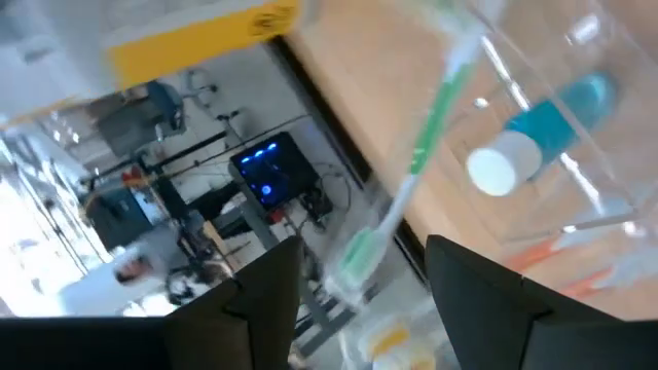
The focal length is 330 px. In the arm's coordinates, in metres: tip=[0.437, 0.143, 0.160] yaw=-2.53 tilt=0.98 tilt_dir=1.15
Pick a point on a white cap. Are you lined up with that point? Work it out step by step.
White cap: at (504, 163)
Going straight down, the gripper lands at: (475, 168)
Gap right in the image ≈ 0.009 m
Gap up in the image ≈ 0.008 m
Image right, in the arm's axes = (cos(yaw), sin(yaw)) = (cos(-2.53), sin(-2.53)) = (-0.819, -0.574)
Image up, in the arm's axes = (-sin(yaw), cos(yaw)) = (0.574, -0.819)
Move = gap right * image right + gap up * image up = 0.009 * (-0.819, -0.574) + 0.008 * (0.574, -0.819) = (-0.003, -0.012) m
New position = tip + move = (0.437, 0.143) + (-0.003, -0.012) = (0.434, 0.131) m
Distance to move = sqrt((-0.003)^2 + (-0.012)^2) = 0.012 m
Lined up (within 0.02 m)? 0.012 < 0.02, so yes
